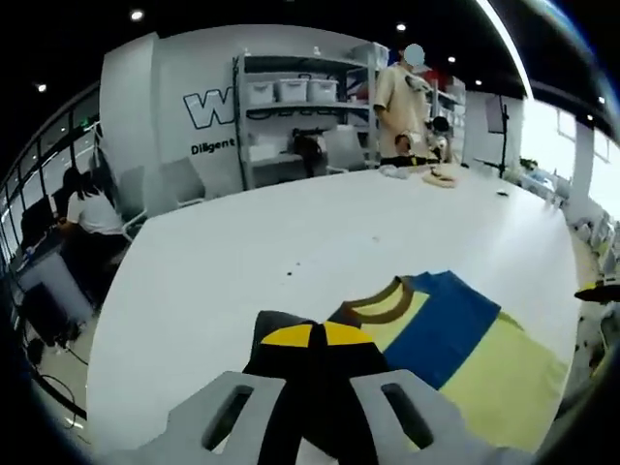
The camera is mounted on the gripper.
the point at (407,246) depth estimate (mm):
449
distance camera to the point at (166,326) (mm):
262
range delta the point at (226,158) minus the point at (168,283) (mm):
1809
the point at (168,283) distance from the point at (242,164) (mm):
2206
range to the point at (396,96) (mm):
1050
